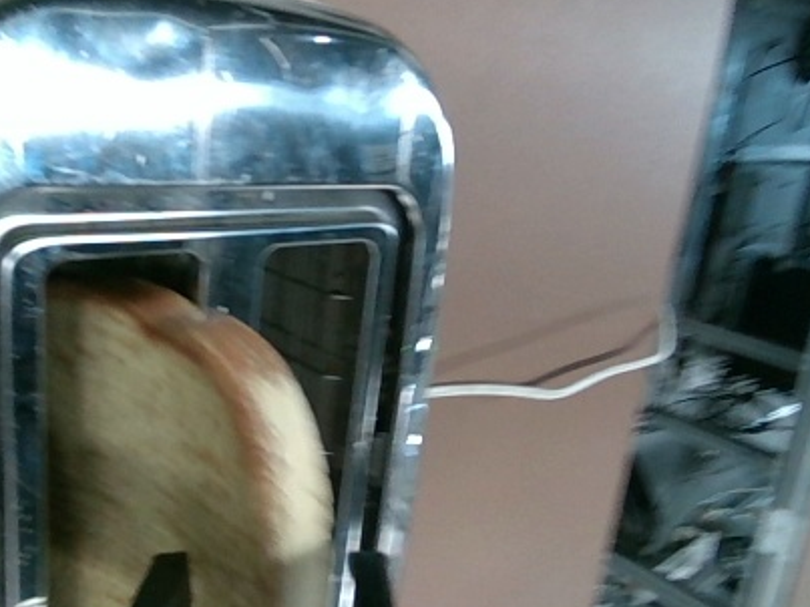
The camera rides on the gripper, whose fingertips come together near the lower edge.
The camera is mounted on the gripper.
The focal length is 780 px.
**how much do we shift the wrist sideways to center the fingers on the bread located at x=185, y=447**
Left: 0.02 m

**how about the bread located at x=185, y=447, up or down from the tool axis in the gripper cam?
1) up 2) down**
1

